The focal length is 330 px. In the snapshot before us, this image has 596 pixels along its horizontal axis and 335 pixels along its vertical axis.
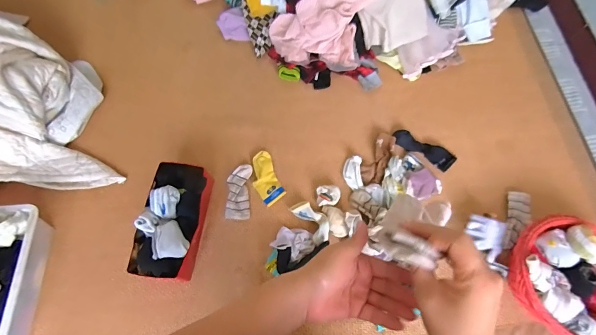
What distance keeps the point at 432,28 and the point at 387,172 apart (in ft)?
1.615

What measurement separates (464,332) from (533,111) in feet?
3.050

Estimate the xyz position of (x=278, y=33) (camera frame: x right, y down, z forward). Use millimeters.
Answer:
(-62, -422, 1023)

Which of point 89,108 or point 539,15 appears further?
point 539,15

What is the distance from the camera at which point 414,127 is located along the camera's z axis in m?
0.971

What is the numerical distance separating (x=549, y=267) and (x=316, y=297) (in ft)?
2.139

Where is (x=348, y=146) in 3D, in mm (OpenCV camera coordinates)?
(148, -63, 962)

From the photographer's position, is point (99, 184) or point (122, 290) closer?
point (122, 290)

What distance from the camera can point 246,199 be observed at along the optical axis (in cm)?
89.9

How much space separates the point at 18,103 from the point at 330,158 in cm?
85.5

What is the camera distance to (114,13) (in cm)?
109.8

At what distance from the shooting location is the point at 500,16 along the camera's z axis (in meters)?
1.091

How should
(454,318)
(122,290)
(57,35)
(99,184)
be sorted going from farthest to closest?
(57,35) > (99,184) > (122,290) > (454,318)

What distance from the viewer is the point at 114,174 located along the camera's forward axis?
93.2cm

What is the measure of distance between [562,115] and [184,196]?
1.107 metres

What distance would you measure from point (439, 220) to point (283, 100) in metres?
0.703

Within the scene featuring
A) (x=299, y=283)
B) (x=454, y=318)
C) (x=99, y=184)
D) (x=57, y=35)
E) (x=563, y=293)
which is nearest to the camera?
(x=454, y=318)

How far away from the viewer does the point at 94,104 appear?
98.7cm

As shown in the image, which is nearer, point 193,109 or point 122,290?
point 122,290

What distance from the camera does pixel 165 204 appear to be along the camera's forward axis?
2.608ft

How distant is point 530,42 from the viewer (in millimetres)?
1064

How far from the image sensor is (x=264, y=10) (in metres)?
1.082

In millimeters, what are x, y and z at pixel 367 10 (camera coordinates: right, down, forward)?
(202, -454, 944)
